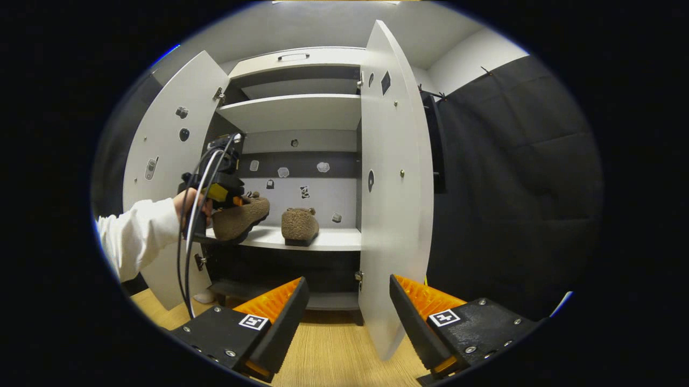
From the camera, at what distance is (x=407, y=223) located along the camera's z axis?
0.516 ft

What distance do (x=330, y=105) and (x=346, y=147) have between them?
23.5 cm

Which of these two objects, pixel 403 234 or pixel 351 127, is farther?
pixel 351 127

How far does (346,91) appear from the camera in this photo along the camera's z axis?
1.916 ft

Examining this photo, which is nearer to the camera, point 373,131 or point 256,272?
point 373,131

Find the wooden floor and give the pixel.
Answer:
(334, 360)

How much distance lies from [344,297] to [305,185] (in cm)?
48.3

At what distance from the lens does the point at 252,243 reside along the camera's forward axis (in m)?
0.366

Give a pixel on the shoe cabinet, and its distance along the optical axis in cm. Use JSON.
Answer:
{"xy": [301, 112], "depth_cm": 50.8}

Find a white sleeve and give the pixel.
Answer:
[134, 233]

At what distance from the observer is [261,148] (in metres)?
0.642

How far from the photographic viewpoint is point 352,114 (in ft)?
1.773

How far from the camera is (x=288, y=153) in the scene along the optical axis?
658 mm

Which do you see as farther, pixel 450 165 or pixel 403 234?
pixel 450 165

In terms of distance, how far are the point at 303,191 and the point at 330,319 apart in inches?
21.82

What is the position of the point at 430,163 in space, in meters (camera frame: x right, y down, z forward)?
(0.074, -0.034, 0.133)

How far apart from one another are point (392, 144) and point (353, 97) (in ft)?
1.176

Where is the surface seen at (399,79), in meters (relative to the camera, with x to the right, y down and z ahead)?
(0.065, -0.160, 0.149)

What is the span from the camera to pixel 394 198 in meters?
0.193

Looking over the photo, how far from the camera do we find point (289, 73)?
0.436m
